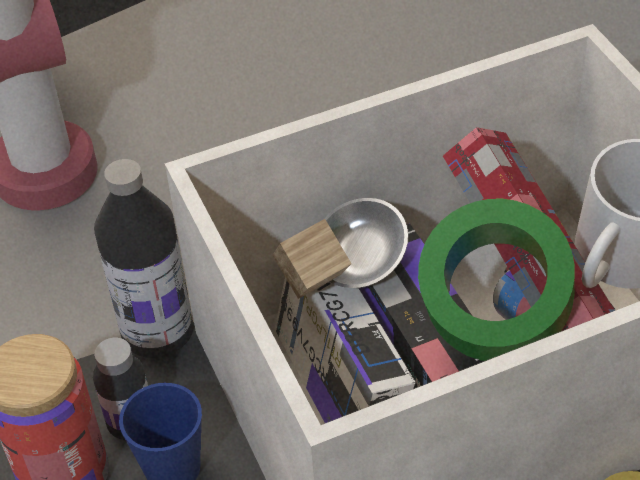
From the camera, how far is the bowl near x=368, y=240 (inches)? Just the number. 44.3
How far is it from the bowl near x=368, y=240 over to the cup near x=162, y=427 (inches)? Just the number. 9.4
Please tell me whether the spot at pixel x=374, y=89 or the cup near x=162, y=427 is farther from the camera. spot at pixel x=374, y=89
